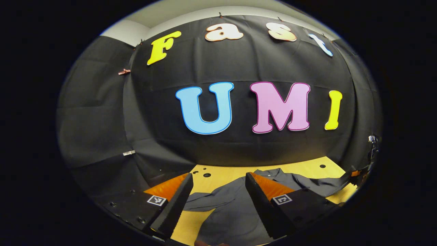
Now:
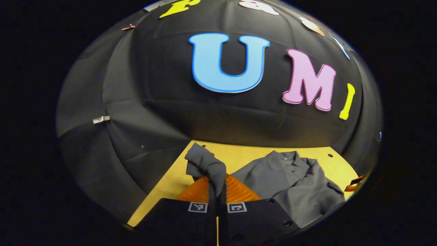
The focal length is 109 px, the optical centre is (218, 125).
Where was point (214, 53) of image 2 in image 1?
[194, 106]
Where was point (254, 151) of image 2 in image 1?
[243, 171]
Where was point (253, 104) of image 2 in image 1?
[230, 138]
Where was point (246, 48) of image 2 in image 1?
[215, 96]
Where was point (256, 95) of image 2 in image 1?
[231, 133]
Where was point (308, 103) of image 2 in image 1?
[280, 129]
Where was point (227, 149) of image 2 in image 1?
[222, 170]
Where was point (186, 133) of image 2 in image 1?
[191, 160]
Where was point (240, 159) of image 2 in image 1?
[230, 177]
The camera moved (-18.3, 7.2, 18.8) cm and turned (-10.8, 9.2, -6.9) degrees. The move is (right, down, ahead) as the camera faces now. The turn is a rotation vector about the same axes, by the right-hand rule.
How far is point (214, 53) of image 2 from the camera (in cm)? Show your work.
In image 1: (194, 106)
Lens distortion: too large to triangulate
Estimated depth ≈ 33.7 cm
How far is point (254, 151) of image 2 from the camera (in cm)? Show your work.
In image 1: (243, 171)
Lens distortion: too large to triangulate
Estimated depth ≈ 55.2 cm
